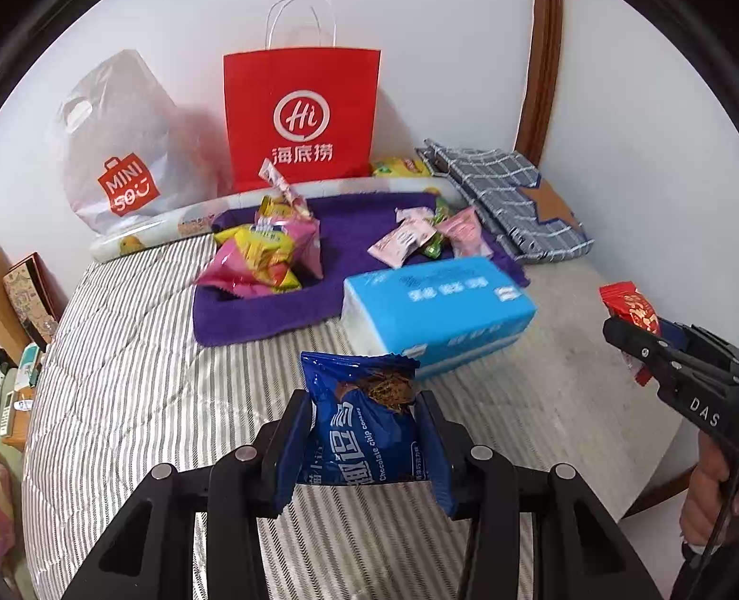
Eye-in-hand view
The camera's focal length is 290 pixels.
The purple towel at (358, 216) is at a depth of 42.8 cm.
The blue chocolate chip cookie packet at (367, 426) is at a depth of 10.0 cm.
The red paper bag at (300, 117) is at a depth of 37.4 cm.
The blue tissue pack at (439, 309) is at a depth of 21.7 cm.
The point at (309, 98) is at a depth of 35.6 cm.
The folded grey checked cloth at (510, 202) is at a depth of 47.3 cm.
